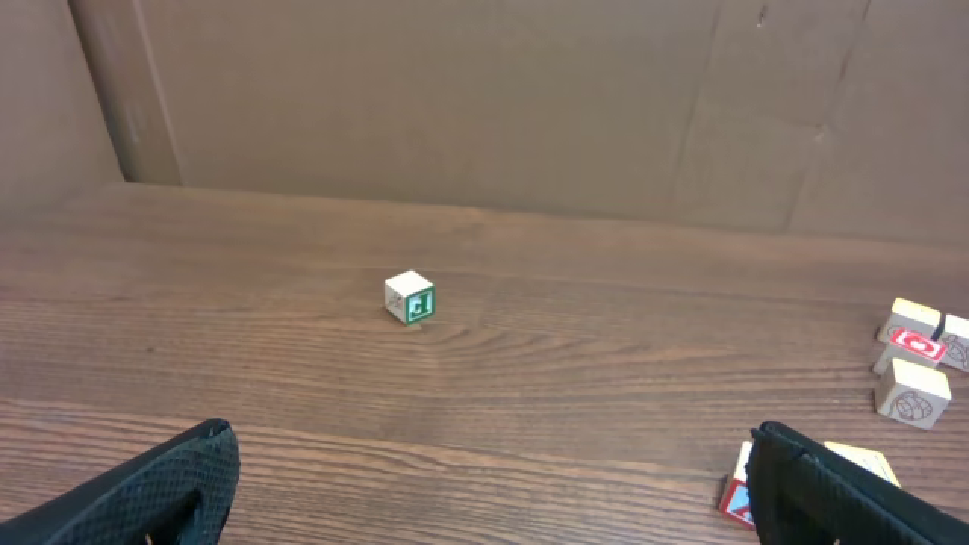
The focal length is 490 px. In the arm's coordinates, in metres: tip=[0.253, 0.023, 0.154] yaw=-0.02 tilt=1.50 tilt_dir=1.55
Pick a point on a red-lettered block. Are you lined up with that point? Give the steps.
Red-lettered block: at (738, 513)
Spot straight below the gripper: below the image
Error right in the image ≈ 0.147 m
Error up in the image ≈ 0.100 m
Image right, in the arm's axes = (cos(yaw), sin(yaw)) = (cos(-0.02), sin(-0.02)) = (1.000, -0.020)
Image up, in the arm's axes = (-sin(yaw), cos(yaw)) = (0.020, 1.000)
Move = error right * image right + error up * image up = 0.147 * (1.000, -0.020) + 0.100 * (0.020, 1.000) = (0.149, 0.097) m
Target = tip + move = (0.253, 0.023) + (0.149, 0.097) = (0.402, 0.120) m
Length of the move = sqrt(0.149^2 + 0.097^2) = 0.178 m
Lined up (within 0.02 m)? 0.178 >= 0.02, so no
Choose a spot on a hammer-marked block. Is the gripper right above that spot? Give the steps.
Hammer-marked block: at (913, 394)
Spot straight below the gripper: below the image
Error right in the image ≈ 0.292 m
Error up in the image ≈ 0.175 m
Image right, in the arm's axes = (cos(yaw), sin(yaw)) = (cos(-0.02), sin(-0.02)) = (1.000, -0.020)
Image up, in the arm's axes = (-sin(yaw), cos(yaw)) = (0.020, 1.000)
Move = error right * image right + error up * image up = 0.292 * (1.000, -0.020) + 0.175 * (0.020, 1.000) = (0.295, 0.169) m
Target = tip + move = (0.253, 0.023) + (0.295, 0.169) = (0.548, 0.192) m
Length of the move = sqrt(0.295^2 + 0.169^2) = 0.340 m
Lined up (within 0.02 m)? 0.340 >= 0.02, so no
